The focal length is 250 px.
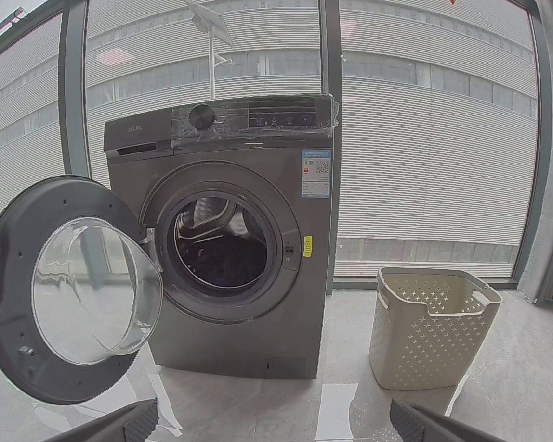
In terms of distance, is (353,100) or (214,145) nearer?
(214,145)

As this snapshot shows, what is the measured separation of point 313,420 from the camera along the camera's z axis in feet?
1.839

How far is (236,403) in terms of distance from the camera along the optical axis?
24.51 inches

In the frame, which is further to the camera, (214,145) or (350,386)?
(350,386)

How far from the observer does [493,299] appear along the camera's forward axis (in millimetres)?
610

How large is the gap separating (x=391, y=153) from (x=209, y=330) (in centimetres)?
120.3

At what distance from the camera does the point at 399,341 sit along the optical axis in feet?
2.016

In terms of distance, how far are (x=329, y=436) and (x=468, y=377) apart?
58.8 cm

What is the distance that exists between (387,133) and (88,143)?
1.716 m

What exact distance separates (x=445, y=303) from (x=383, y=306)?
339mm

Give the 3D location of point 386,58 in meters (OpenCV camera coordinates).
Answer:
(0.546, -0.844, 1.139)

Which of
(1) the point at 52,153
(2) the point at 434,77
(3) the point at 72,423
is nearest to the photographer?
(3) the point at 72,423

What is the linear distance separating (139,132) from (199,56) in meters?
0.933

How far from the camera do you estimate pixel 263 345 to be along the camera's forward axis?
0.687 meters

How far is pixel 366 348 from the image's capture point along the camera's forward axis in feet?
2.851

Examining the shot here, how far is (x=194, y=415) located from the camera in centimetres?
56.7

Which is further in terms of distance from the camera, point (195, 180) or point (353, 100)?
point (353, 100)

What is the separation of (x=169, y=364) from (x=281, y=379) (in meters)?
0.405

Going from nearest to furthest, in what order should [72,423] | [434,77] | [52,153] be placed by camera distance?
[72,423], [434,77], [52,153]

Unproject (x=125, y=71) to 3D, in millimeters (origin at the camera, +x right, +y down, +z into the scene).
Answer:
(-844, -911, 1248)

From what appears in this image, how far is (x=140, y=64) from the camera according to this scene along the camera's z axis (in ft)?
4.069

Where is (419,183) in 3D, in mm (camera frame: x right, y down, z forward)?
(778, -234, 1285)

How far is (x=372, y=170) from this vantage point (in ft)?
4.217
